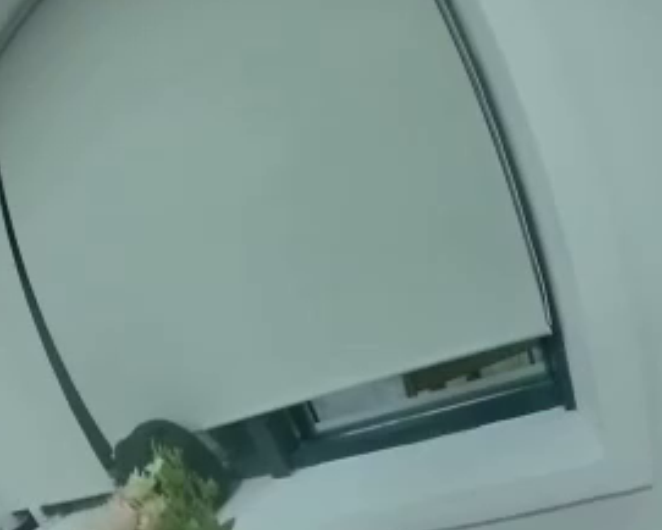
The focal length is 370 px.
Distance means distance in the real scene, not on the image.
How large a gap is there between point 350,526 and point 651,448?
698 millimetres

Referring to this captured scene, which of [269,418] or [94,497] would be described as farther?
[94,497]

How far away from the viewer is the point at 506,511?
0.58 meters

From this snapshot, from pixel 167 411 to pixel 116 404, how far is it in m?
0.27

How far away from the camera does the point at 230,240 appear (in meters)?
1.01

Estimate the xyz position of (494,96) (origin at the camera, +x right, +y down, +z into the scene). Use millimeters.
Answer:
(324, -375, 753)

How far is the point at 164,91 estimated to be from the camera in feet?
3.54

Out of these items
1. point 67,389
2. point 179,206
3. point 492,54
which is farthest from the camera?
point 67,389

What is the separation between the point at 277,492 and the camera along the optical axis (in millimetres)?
978

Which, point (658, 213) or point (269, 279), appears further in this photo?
point (269, 279)

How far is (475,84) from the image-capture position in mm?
775

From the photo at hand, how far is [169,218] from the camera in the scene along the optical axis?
3.557 feet

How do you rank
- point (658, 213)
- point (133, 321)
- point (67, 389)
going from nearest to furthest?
point (658, 213) < point (133, 321) < point (67, 389)

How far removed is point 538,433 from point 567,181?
1.861 ft

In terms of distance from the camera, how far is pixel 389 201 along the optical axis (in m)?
0.86

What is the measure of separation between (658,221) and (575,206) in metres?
0.15

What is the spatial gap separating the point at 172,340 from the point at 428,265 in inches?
31.24

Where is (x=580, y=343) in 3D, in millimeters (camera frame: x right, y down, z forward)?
(471, 123, 595)

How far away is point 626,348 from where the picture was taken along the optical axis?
501 mm

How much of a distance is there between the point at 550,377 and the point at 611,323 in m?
0.43

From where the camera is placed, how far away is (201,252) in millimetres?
1049

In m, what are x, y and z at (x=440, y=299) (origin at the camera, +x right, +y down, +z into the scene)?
(0.246, 0.070, 0.818)
